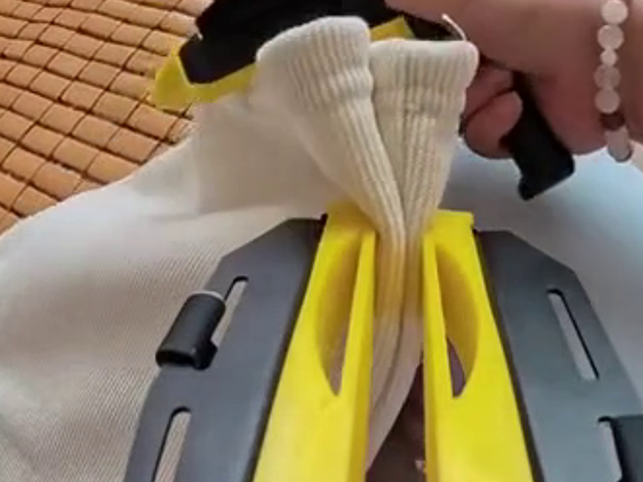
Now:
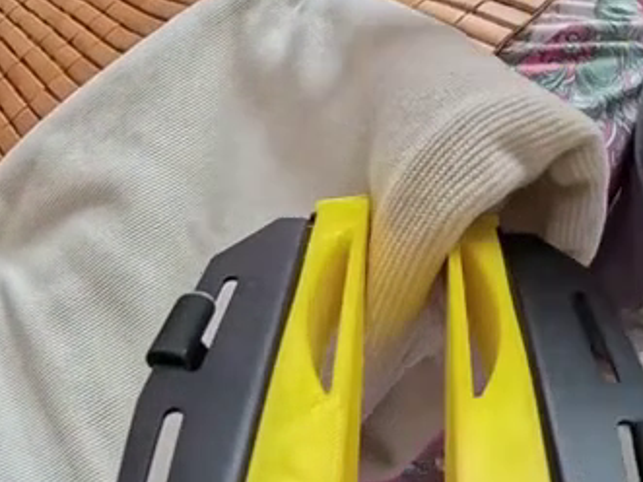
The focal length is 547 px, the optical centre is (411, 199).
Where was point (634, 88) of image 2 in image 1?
hidden
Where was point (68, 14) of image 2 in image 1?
out of view
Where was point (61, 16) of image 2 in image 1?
out of view
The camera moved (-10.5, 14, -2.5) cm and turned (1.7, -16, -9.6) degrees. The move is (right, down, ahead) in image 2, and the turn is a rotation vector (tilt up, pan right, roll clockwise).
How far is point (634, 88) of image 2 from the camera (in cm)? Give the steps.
In image 1: hidden, so can't triangulate
Depth by eye ≈ 43.2 cm
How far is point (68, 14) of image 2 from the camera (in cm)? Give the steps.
In image 1: out of view, so can't triangulate
Depth by eye ≈ 59.5 cm
